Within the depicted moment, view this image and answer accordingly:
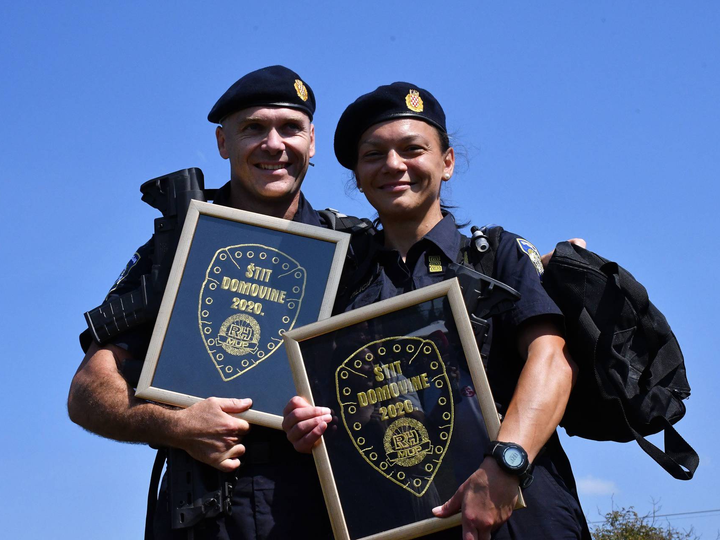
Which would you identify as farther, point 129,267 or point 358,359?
point 129,267

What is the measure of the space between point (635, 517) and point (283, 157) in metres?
18.8

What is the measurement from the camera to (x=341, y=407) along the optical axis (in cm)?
338

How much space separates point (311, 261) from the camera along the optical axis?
13.0 feet

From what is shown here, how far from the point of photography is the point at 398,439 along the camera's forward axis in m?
3.30

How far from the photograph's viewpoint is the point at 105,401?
13.0 ft

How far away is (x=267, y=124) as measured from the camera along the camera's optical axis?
4.48 metres

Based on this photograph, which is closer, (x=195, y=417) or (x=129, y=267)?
(x=195, y=417)

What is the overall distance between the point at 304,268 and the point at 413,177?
27.0 inches

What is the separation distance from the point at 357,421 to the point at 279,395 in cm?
54

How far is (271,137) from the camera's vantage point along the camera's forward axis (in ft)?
14.5

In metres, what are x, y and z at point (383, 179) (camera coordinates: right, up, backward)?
(0.11, 0.44, -3.98)

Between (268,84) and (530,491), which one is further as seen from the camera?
(268,84)

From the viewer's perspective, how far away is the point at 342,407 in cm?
338

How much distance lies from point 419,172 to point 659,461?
5.55ft

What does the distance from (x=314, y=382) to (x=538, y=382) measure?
3.00ft

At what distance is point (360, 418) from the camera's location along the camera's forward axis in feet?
11.0

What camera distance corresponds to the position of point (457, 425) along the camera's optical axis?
3.23 meters

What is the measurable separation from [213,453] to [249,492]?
269 millimetres

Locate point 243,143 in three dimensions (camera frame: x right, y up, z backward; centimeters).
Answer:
(-63, 69, -445)

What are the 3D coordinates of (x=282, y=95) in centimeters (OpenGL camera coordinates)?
(-42, 96, -450)
